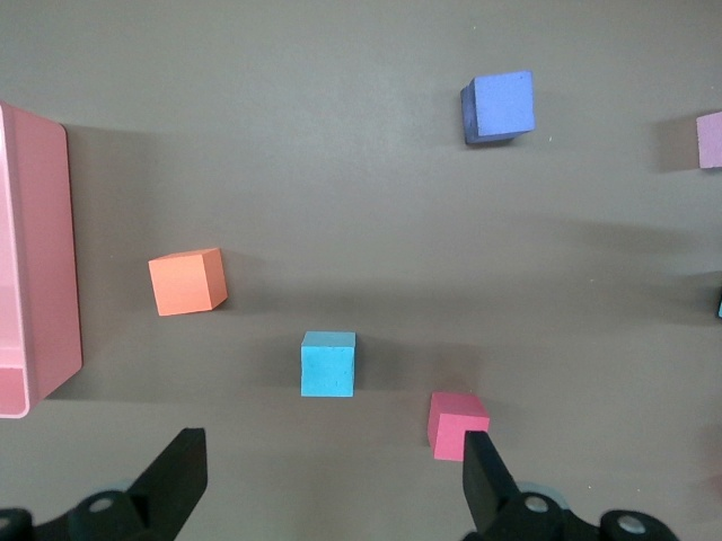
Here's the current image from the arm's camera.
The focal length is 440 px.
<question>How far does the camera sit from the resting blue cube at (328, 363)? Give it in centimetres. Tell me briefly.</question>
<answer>Close to 49.0 centimetres.</answer>
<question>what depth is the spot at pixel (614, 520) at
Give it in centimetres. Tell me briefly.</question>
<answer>The spot at pixel (614, 520) sits about 9.8 centimetres away.</answer>
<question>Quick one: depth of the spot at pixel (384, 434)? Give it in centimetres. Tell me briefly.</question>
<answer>I'd say 57.1 centimetres.</answer>
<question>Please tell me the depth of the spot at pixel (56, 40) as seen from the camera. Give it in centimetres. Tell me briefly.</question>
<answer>It's 48.3 centimetres away.</answer>
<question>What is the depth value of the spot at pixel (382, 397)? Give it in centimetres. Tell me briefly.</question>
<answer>The spot at pixel (382, 397) sits about 56.2 centimetres away.</answer>
